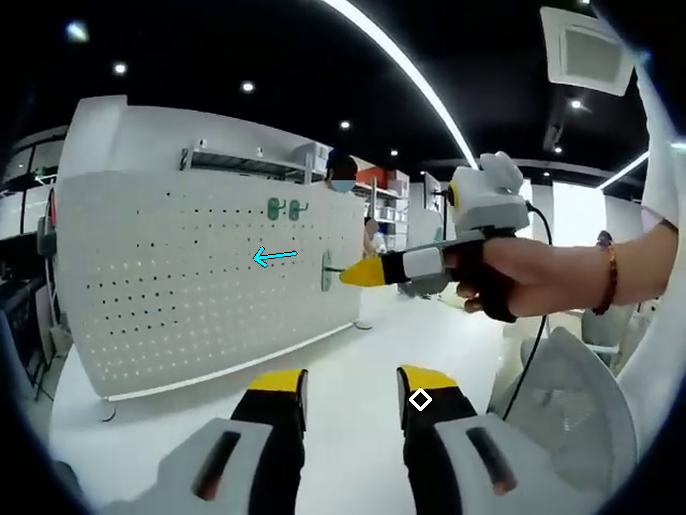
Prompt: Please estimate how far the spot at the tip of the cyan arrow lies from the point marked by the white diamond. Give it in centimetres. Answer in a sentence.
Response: The distance of the spot at the tip of the cyan arrow from the point marked by the white diamond is about 39.0 cm.

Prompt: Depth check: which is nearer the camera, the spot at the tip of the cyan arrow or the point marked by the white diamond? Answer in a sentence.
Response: In the comparison between the spot at the tip of the cyan arrow and the point marked by the white diamond, the closer to the camera is the point marked by the white diamond.

